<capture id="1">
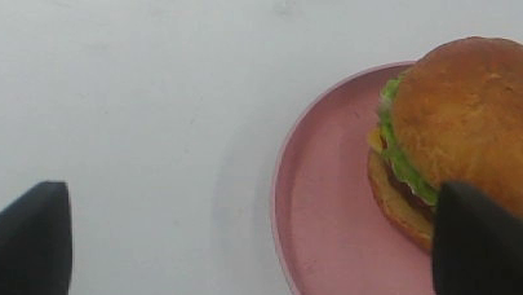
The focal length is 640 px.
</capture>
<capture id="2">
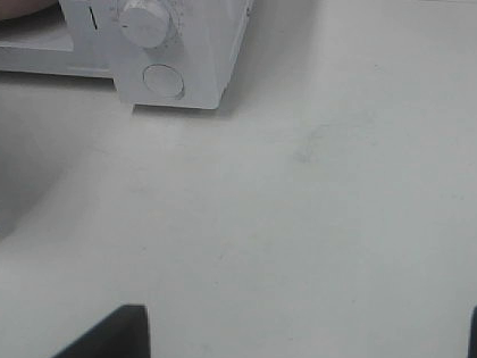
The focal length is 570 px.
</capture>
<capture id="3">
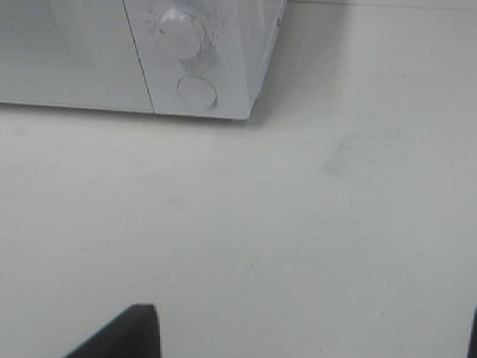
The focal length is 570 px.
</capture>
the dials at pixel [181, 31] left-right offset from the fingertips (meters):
left 0.096
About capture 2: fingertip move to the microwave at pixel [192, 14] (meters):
left 0.087, up 0.046 and forward 0.375
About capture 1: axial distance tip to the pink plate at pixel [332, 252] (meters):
0.198
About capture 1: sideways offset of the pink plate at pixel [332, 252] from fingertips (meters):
right 0.047
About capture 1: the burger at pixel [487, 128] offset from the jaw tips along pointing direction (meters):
0.161
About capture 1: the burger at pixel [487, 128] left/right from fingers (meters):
right 0.109
